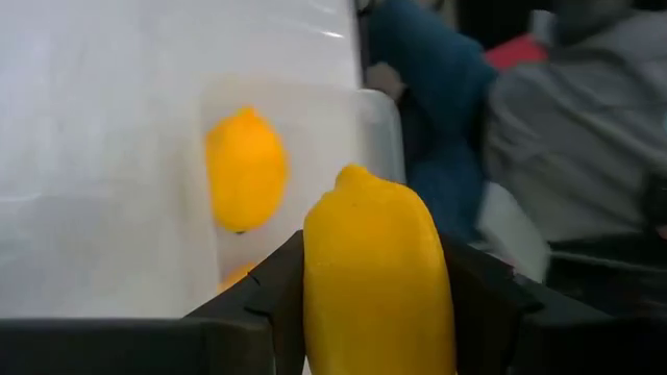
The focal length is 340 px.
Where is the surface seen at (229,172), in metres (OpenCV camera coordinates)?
(-0.056, -0.010, 0.176)

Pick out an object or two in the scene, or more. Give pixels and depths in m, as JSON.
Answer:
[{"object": "yellow lemon", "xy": [376, 276], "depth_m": 0.075}]

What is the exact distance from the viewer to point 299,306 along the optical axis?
7.9 centimetres

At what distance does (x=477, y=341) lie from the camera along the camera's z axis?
0.069 m

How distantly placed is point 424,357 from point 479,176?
426 mm

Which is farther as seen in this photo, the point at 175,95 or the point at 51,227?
the point at 175,95

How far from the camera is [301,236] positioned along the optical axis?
9.7 centimetres

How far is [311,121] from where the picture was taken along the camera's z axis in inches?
10.73

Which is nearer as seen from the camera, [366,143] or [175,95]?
[175,95]

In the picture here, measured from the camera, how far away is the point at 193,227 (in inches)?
8.20

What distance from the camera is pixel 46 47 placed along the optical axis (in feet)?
0.548

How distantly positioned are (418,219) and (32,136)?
0.188 meters

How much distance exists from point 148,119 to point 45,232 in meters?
0.077

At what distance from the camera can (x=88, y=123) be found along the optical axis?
0.579 ft

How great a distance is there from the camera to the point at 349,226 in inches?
3.20

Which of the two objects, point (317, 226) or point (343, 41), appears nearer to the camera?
point (317, 226)

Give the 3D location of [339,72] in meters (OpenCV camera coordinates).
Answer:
(0.003, -0.104, 0.295)

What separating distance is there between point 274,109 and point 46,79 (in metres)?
0.130
